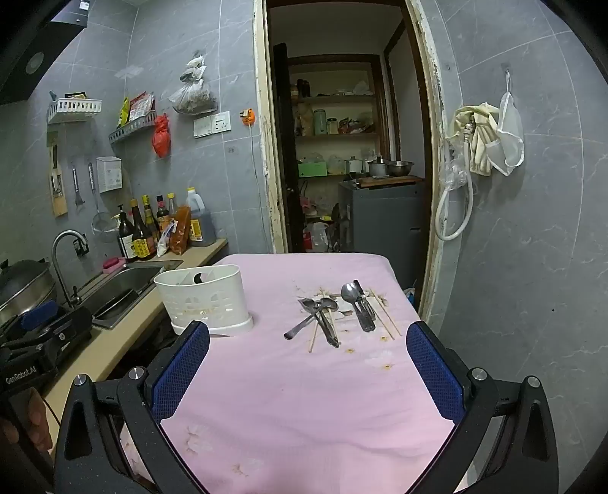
- For the white plastic utensil caddy at (205, 300) and point (427, 83), which is farther from the camera?
- Of the pair the white plastic utensil caddy at (205, 300) and point (427, 83), the one farther out is point (427, 83).
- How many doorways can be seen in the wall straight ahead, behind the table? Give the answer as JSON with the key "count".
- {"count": 1}
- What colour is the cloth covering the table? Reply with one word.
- Pink
- Kindly provide the distance between the white plastic utensil caddy at (205, 300) and the spot at (304, 398).
- The spot at (304, 398) lies at a distance from the white plastic utensil caddy at (205, 300) of about 24.3 cm.
- If you measured from the camera, would point (180, 206) or point (300, 303) be closer?
- In the comparison between point (180, 206) and point (300, 303), the closer to the camera is point (300, 303).
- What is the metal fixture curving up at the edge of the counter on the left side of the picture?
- It is a kitchen sink faucet.
- What's the camera's distance to the spot at (304, 398)?
- The estimated depth of the spot at (304, 398) from the camera is 28.9 cm.
